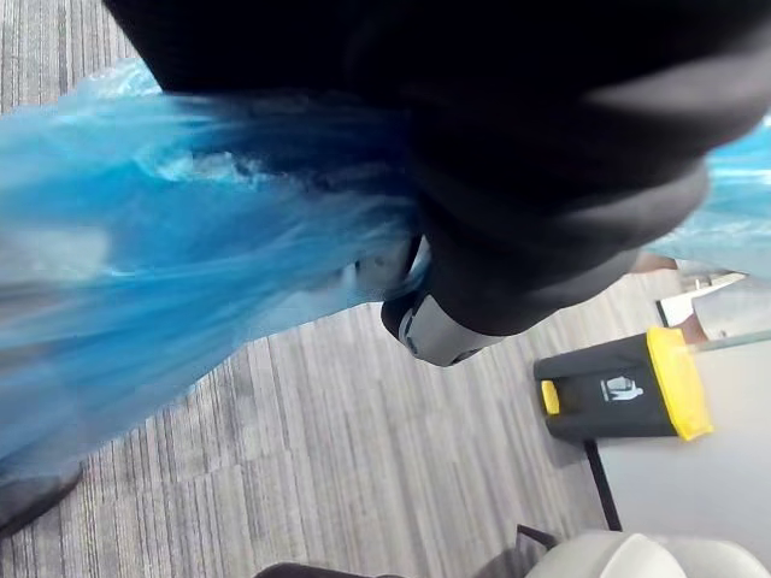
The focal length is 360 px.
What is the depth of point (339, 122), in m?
0.061
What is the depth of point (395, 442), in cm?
85.3
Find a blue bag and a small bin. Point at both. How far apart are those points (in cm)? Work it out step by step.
Blue bag: at (118, 253), depth ≈ 6.1 cm
Small bin: at (635, 385), depth ≈ 122.0 cm
Gap across the image ≈ 90.5 cm
Depth gap = 122.0 - 6.1 = 115.9 cm
Straight-line distance = sqrt(gap across the image^2 + depth gap^2) = sqrt(90.5^2 + 115.9^2) = 147.0 cm
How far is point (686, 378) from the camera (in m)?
1.228
